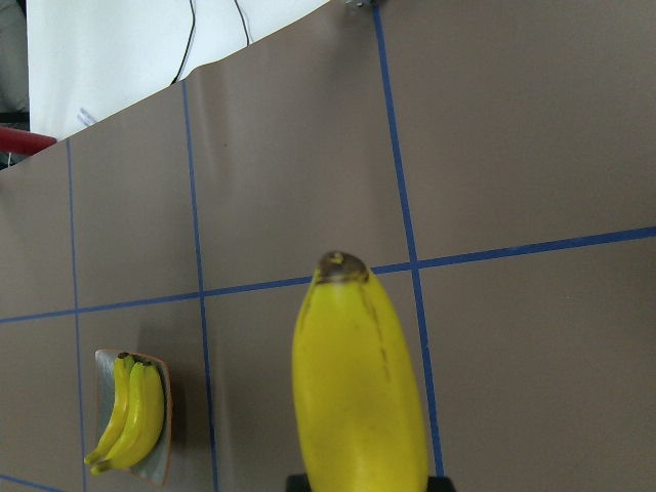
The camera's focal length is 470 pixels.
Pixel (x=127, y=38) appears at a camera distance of 1.148 metres.
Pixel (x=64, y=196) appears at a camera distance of 1.088 metres.
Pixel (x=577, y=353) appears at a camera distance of 0.506 metres.
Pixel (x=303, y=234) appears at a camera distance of 0.709 metres.
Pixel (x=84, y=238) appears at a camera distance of 1.034 metres.
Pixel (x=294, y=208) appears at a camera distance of 0.720 metres.
